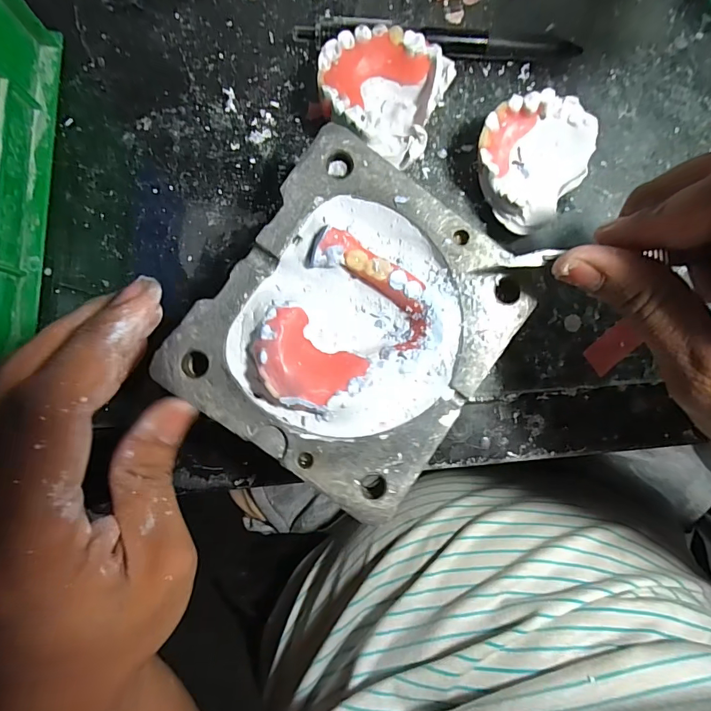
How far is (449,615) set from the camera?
24.9cm

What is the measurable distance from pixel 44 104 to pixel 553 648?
36.7 cm

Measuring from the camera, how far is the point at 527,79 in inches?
8.81

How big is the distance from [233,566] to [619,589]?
1.107 feet

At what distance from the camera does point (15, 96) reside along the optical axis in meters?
0.18

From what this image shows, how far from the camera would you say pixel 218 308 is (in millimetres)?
173

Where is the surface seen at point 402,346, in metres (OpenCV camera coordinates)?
(0.020, -0.004, 0.182)

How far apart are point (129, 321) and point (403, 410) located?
10.8cm

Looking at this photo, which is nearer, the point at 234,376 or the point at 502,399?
the point at 234,376

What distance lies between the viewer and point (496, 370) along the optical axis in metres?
0.23

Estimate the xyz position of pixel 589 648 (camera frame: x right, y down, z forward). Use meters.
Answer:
(0.122, 0.153, 0.224)

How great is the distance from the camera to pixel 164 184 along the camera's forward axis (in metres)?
0.21

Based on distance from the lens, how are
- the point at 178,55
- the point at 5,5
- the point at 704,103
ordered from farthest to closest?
the point at 704,103 → the point at 178,55 → the point at 5,5

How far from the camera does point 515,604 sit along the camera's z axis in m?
0.24

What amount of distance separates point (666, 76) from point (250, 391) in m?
0.27

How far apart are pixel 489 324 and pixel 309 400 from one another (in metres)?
0.08

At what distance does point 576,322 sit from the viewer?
227 mm

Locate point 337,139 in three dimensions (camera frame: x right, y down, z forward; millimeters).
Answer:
(-7, -89, 177)

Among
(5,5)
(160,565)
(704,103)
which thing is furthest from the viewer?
(704,103)

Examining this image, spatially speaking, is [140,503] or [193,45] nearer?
[140,503]

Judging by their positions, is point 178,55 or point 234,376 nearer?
point 234,376

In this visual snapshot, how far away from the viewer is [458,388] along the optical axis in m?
0.18

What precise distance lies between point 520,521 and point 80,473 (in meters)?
0.25
